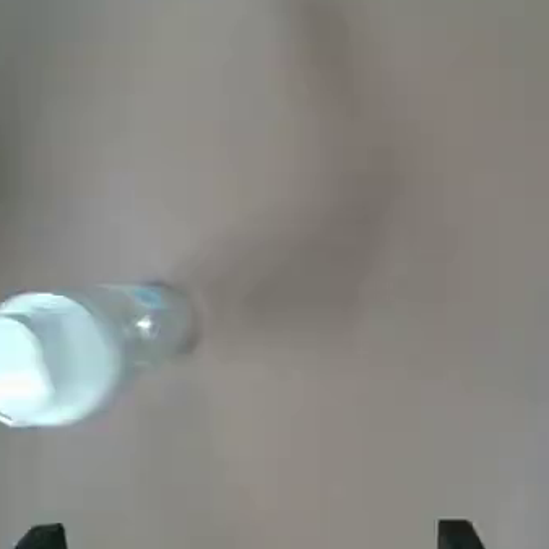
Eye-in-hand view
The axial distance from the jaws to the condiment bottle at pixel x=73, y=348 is 16 cm.
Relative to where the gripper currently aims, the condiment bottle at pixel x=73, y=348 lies 10 cm to the left and 1 cm up.
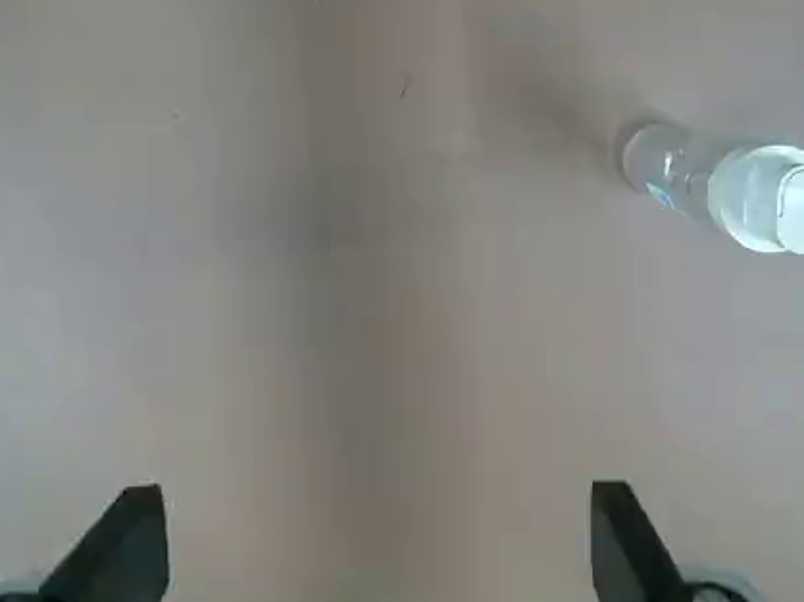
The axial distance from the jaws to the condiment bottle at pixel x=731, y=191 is 26 cm.
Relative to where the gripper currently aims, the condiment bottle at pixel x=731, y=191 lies 18 cm to the right and 5 cm up.
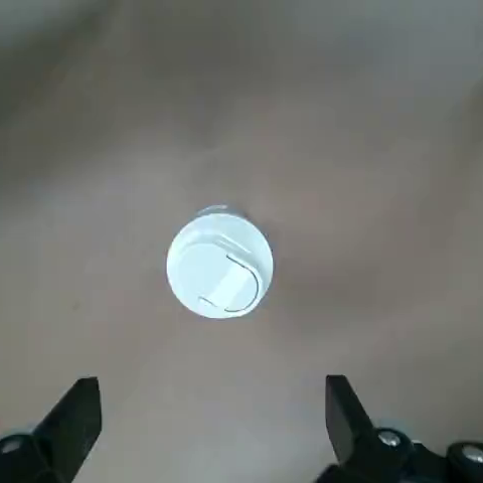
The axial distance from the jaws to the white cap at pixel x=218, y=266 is 3 cm.
